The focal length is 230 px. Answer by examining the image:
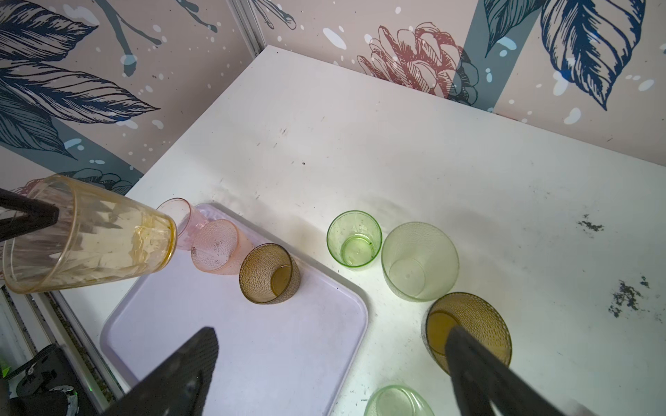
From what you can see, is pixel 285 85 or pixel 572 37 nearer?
pixel 572 37

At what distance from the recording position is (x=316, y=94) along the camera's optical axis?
0.543 meters

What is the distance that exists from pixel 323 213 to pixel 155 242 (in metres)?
0.247

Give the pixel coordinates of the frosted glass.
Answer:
[420,266]

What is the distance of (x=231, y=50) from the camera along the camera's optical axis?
651 mm

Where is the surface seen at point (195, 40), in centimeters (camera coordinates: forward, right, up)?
(56.9, -33.5, 37.3)

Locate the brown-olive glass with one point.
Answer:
[468,316]

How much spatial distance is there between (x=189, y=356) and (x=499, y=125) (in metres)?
0.529

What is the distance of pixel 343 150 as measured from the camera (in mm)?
466

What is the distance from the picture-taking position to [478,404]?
7.8 cm

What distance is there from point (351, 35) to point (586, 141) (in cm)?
47.7

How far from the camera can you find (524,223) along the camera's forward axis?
1.157ft

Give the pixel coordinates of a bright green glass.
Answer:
[354, 239]

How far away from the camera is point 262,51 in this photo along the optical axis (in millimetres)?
652

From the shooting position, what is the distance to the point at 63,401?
344 mm

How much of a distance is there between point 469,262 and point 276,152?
39.7 cm

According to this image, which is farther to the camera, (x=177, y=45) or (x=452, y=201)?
(x=177, y=45)

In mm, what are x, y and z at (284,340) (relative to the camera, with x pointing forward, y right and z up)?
(341, -70, -187)

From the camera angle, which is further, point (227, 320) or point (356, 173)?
point (356, 173)

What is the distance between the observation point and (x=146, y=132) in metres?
0.568
